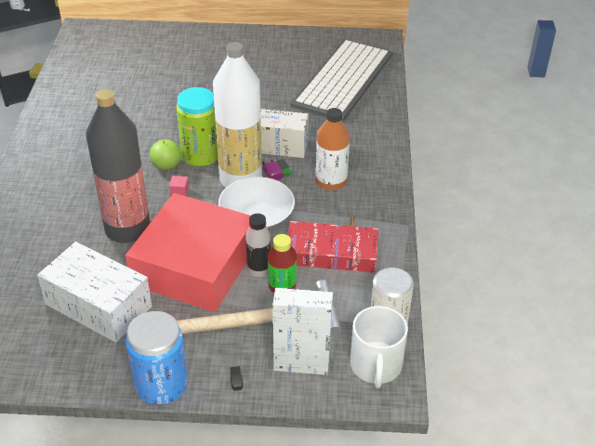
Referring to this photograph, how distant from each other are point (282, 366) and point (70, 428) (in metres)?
0.928

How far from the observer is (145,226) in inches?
66.19

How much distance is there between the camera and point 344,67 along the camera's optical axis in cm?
209.0

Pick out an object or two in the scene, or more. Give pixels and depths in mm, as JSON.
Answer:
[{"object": "bowl", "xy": [259, 199], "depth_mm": 1764}]

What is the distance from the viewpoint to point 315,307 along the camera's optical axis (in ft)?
4.414

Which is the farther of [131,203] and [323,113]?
[323,113]

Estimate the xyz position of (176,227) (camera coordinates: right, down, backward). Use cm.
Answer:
(-22.0, 0.8, -159.8)

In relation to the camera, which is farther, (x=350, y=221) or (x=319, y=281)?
(x=350, y=221)

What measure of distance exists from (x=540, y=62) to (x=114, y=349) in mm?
2270

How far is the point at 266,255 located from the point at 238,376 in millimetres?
248

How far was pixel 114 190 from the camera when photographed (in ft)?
5.202

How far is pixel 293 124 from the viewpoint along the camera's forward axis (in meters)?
1.832

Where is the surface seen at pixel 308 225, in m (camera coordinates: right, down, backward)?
(0.020, 0.004, -1.666)

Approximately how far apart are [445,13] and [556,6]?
0.471 metres

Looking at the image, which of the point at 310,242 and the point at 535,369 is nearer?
the point at 310,242

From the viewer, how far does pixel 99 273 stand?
1.513 metres

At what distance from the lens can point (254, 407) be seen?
4.624ft

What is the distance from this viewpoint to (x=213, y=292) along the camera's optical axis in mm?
1516
